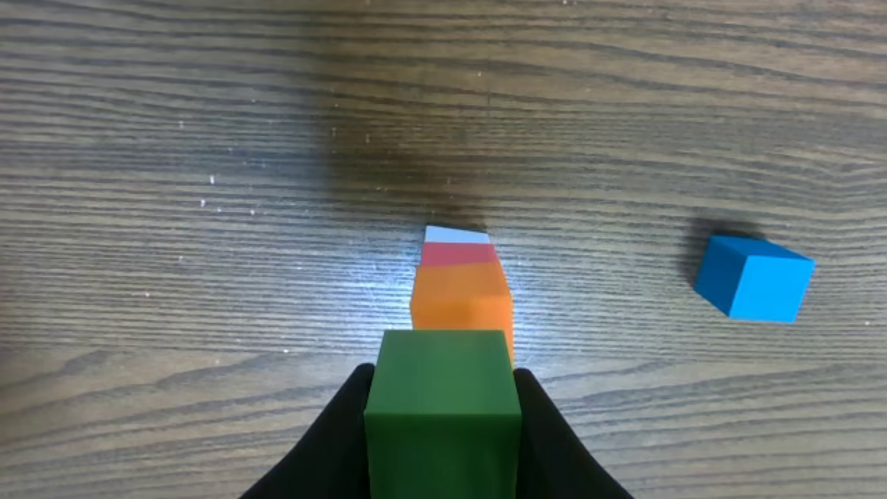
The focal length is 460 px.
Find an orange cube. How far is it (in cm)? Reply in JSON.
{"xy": [464, 312], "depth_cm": 11.7}
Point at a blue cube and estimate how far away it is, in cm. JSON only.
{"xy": [751, 277], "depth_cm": 16.7}
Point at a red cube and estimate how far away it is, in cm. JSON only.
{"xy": [455, 255], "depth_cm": 14.8}
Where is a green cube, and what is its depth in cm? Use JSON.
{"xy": [444, 402], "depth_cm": 8.2}
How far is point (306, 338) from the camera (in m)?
0.20
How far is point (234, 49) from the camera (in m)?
0.17
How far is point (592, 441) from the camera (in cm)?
22.2
